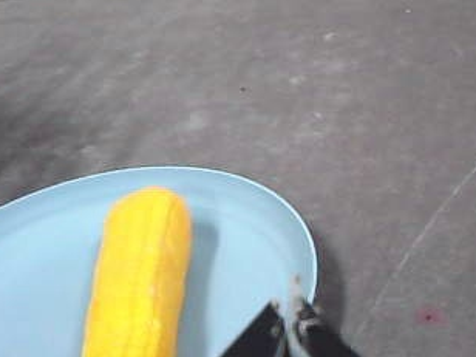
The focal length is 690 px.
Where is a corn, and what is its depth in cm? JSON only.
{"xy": [144, 255], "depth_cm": 30.0}
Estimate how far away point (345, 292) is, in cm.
32.0
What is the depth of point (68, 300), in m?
0.332
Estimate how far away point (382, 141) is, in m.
0.432
